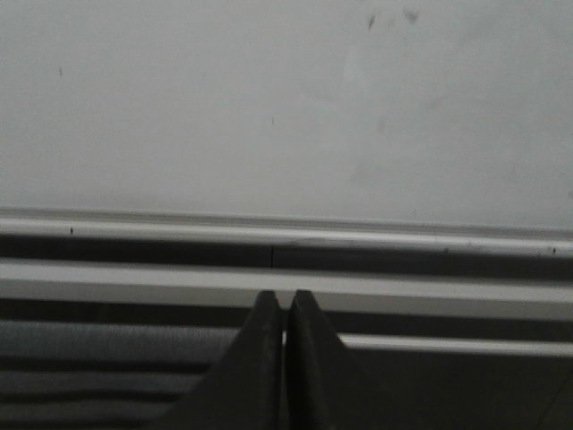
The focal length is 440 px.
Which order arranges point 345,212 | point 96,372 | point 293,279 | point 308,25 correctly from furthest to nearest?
point 96,372 > point 293,279 > point 345,212 > point 308,25

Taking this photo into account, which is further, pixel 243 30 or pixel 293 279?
pixel 293 279

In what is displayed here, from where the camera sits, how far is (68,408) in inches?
14.56

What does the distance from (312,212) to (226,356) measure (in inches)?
7.38

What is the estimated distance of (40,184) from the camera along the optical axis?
0.845 ft

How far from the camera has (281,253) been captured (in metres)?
0.28

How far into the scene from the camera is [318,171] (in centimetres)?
24.9

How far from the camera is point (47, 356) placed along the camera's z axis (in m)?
0.33

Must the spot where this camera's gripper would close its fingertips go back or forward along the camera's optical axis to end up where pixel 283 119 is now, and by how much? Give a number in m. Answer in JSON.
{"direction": "forward", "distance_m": 0.116}

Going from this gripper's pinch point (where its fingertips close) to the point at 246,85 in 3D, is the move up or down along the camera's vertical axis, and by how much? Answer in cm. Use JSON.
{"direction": "up", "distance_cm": 8.9}

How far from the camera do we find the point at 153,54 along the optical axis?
216mm

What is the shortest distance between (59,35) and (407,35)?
0.17 m

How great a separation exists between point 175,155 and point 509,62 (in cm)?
17.6

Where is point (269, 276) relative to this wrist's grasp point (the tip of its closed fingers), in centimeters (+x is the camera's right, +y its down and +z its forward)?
(-1.1, 2.0, 18.1)

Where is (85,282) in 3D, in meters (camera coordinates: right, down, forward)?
(-0.131, 0.056, 0.290)

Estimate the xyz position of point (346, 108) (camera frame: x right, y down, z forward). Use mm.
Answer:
(30, -46, 228)

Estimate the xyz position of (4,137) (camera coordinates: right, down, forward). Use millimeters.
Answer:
(-153, -32, 241)

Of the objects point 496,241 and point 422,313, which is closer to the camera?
point 496,241

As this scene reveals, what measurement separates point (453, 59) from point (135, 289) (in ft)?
0.77

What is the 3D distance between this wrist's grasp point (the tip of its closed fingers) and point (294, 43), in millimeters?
142

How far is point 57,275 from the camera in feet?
0.95

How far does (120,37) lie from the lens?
0.21 meters

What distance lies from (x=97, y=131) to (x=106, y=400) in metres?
0.24

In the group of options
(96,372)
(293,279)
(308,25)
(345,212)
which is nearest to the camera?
(308,25)

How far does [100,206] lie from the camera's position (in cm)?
26.5

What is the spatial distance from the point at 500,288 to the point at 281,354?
248mm

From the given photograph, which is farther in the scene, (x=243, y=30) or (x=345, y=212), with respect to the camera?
(x=345, y=212)
